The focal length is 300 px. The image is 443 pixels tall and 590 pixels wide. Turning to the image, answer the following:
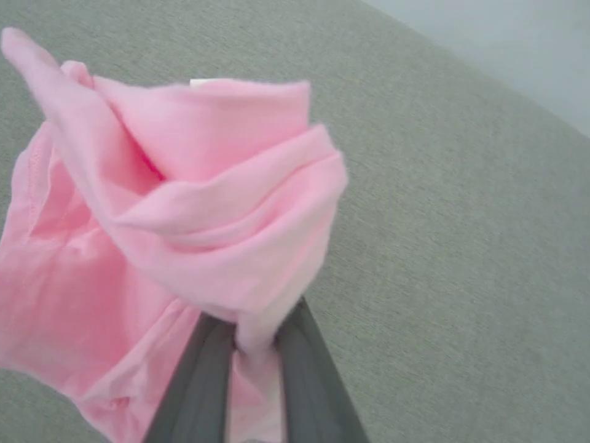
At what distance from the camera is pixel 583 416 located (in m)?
0.25

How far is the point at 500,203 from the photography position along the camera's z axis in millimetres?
289

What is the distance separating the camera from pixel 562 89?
17.44 inches

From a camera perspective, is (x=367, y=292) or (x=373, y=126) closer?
(x=367, y=292)

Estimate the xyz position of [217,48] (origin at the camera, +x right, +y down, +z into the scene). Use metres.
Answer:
(-0.064, -0.145, 0.246)

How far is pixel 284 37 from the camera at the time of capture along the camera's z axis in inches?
10.68

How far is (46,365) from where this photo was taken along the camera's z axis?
0.377 ft

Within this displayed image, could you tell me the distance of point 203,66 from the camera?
0.779 ft

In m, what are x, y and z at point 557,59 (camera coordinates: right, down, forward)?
(0.332, -0.204, 0.409)

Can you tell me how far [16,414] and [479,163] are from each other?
0.40 m

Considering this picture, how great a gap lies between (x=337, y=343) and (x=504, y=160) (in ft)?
0.79

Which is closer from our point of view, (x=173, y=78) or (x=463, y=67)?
(x=173, y=78)

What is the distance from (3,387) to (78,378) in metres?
0.10

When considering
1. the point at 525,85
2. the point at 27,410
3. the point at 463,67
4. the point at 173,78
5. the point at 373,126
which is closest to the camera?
the point at 27,410

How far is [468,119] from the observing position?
0.31 metres

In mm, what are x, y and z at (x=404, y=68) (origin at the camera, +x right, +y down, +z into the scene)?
(104, -147, 304)

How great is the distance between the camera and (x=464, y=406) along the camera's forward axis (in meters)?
0.23

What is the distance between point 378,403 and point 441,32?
45.5cm

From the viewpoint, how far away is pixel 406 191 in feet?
0.85

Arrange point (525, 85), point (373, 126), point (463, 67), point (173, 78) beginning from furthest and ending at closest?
point (525, 85), point (463, 67), point (373, 126), point (173, 78)

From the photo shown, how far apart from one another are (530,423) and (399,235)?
0.17 meters

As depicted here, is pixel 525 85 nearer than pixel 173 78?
No

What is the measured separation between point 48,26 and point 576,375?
19.81 inches
